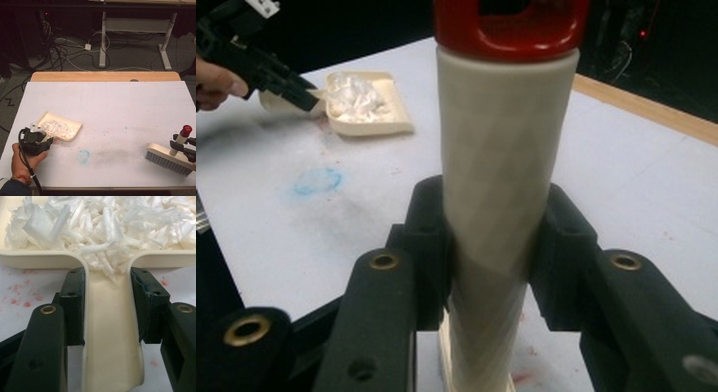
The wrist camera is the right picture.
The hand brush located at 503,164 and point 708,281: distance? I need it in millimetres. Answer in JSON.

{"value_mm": 291}

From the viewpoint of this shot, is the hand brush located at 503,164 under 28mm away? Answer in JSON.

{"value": false}

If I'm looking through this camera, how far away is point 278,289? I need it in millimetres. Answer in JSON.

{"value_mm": 278}

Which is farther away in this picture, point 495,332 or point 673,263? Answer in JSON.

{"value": "point 673,263"}

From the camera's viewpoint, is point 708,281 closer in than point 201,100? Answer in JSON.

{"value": true}

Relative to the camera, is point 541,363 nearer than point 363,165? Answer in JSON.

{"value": true}

